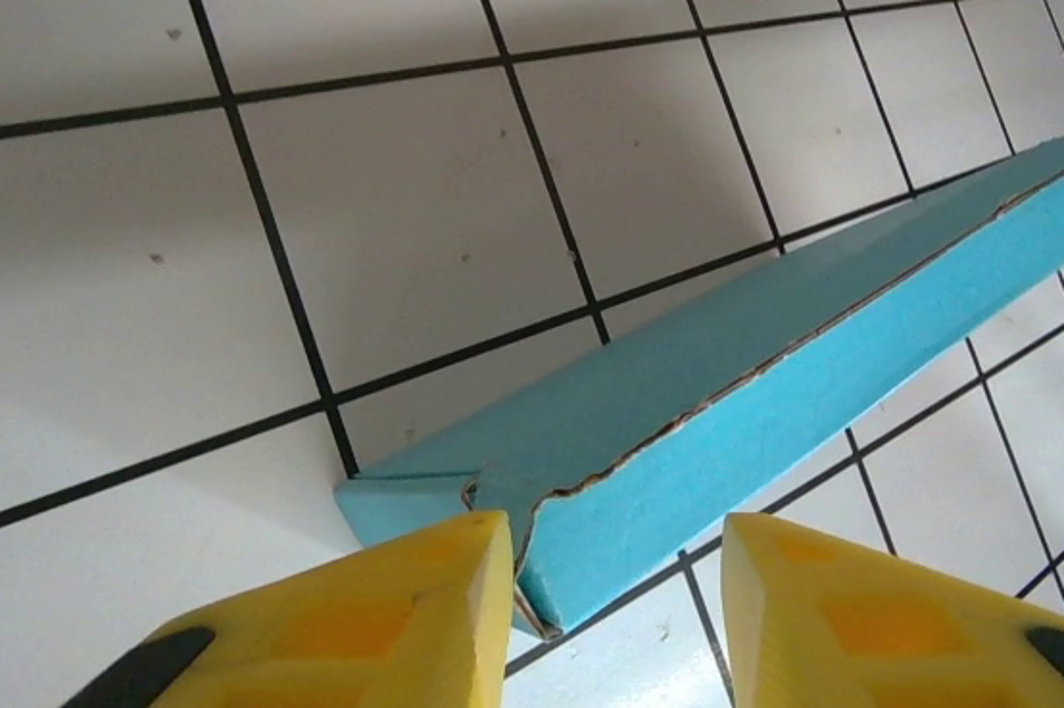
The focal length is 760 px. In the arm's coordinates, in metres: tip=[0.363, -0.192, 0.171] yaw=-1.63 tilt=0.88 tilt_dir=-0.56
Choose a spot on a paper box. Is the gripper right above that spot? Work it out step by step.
Paper box: pixel (621, 453)
Where the gripper would land: (397, 519)
Offset right in the picture ≈ 0.013 m
Offset up in the picture ≈ 0.013 m
Picture right, in the arm's axes = (cos(yaw), sin(yaw)) = (cos(-1.63), sin(-1.63)) = (-0.059, -0.998)
Picture up, in the arm's axes = (-sin(yaw), cos(yaw)) = (0.998, -0.059)
Move = offset right × picture right + offset up × picture up = 0.013 × (-0.059, -0.998) + 0.013 × (0.998, -0.059) = (0.012, -0.014) m
New position = tip + move = (0.363, -0.192) + (0.012, -0.014) = (0.375, -0.206) m
Length of the move = √(0.012² + (-0.014)²) = 0.018 m
Lined up (within 0.02 m)? 0.018 < 0.02, so yes
